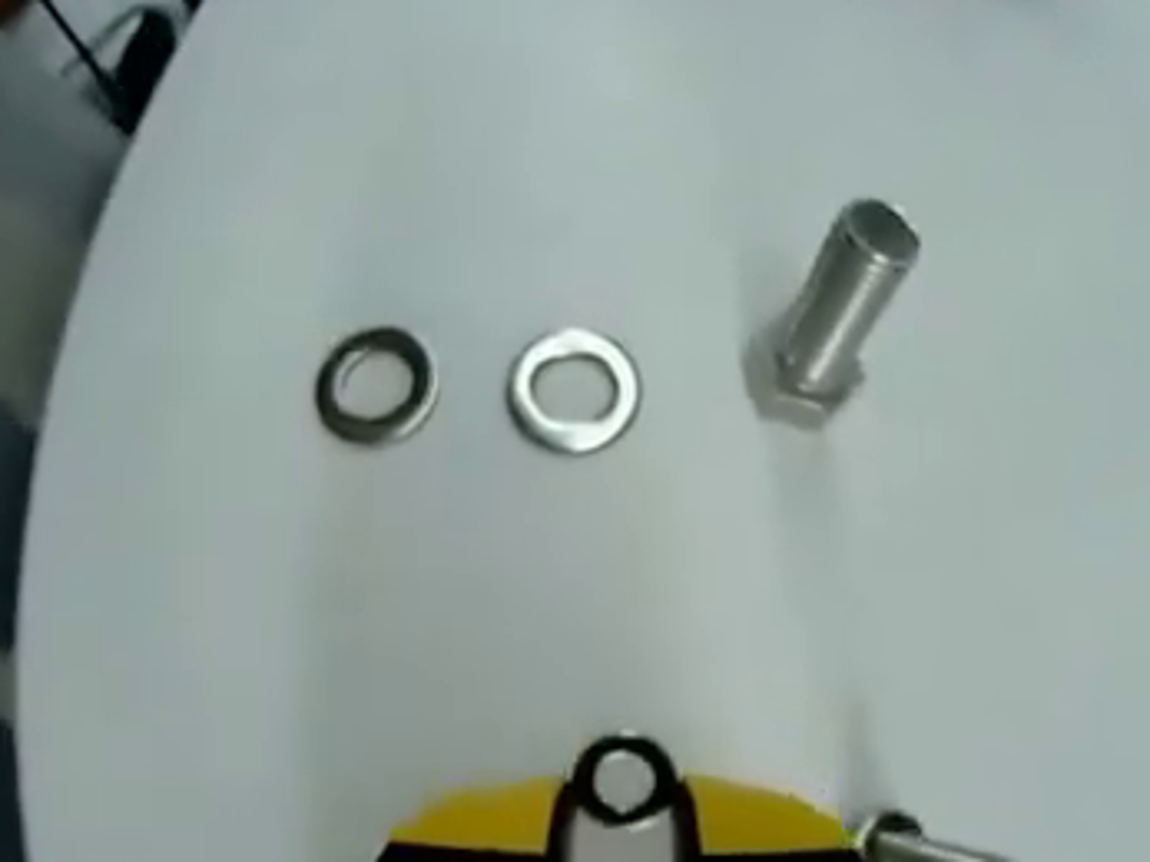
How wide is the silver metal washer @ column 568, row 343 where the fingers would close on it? ~3 centimeters
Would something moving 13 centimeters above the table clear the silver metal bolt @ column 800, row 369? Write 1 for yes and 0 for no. 1
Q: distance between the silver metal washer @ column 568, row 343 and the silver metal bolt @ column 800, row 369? ~6 centimeters
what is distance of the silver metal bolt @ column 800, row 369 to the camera ~17 centimeters
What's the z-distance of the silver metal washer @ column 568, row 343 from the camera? ~19 centimeters
